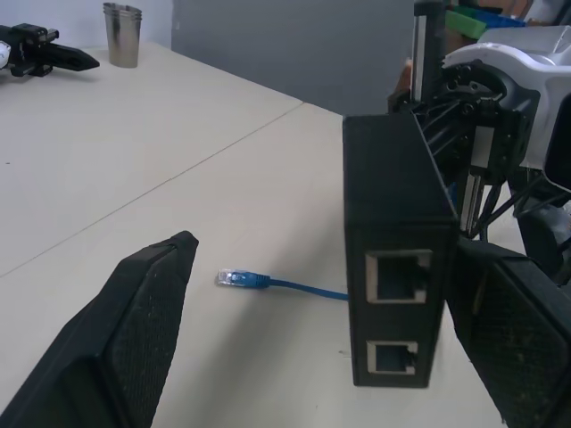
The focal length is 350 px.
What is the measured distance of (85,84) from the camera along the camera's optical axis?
498 mm

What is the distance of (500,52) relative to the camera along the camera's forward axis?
154 millimetres

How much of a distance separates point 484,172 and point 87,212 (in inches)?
11.35

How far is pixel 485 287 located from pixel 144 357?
0.070m

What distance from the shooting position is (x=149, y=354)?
0.227 feet

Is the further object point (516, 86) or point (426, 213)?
point (516, 86)

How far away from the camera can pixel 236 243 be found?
305 mm

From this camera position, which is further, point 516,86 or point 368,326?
point 516,86

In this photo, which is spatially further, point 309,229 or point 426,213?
point 309,229

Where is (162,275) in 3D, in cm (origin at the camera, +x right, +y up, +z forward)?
(-2.7, -1.3, 7.7)

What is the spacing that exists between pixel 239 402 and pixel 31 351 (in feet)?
0.394

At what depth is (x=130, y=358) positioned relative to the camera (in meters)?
0.062

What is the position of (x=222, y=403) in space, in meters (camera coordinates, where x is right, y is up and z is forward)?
(-0.036, -0.107, 0.198)

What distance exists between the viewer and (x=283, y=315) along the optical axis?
0.258m

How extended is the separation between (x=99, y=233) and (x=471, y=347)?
27.5cm

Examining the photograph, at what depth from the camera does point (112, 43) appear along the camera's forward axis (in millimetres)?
562

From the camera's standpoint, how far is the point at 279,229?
33.5cm
